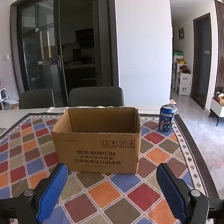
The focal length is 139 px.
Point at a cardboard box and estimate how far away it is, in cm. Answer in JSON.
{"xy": [97, 142], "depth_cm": 33.2}
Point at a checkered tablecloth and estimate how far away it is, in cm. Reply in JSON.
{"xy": [110, 214], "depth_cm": 28.3}
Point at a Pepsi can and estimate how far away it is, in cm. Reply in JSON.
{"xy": [166, 118], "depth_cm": 53.8}
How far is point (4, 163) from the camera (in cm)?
42.4
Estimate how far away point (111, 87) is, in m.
0.874
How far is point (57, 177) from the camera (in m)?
0.093
